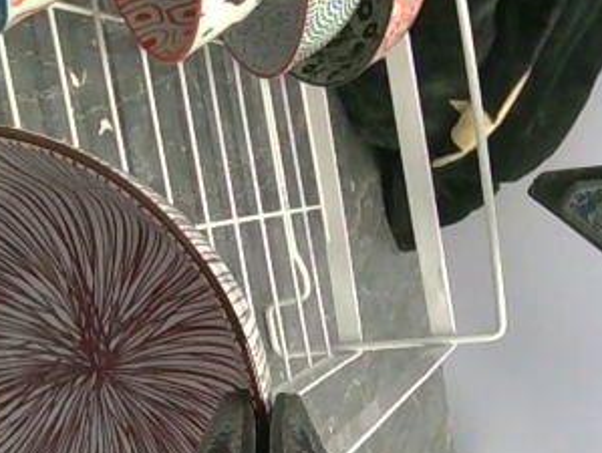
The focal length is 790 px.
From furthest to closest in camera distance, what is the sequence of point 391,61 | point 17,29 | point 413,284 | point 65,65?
1. point 413,284
2. point 391,61
3. point 65,65
4. point 17,29

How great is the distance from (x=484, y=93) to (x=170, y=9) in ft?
1.209

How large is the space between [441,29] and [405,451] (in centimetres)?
35.0

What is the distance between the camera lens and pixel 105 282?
170 millimetres

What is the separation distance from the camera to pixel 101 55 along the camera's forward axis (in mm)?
365

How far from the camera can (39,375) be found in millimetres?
181

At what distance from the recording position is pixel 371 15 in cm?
35.8

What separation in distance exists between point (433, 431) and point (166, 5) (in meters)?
0.594

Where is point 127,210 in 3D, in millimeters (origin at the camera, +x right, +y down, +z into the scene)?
(-35, -3, 157)

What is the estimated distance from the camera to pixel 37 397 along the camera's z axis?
180 millimetres

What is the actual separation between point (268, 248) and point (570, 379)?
0.460 meters

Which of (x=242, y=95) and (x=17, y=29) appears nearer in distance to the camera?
(x=17, y=29)

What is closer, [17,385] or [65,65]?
[17,385]

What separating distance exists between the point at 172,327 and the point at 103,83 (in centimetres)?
22.3

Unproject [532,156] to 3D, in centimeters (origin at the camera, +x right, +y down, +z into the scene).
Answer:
(19.0, -5.7, 66.2)

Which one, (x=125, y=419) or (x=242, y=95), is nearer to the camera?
(x=125, y=419)

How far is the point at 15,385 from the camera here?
0.591 feet

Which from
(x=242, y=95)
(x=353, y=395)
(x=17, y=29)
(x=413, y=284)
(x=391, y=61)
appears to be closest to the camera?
(x=17, y=29)

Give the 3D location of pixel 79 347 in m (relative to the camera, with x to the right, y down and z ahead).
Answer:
(-0.051, 0.028, 0.179)

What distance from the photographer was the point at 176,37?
26.3 cm

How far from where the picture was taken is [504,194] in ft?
2.656

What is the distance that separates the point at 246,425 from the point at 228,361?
43mm

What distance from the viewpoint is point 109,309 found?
17.3cm
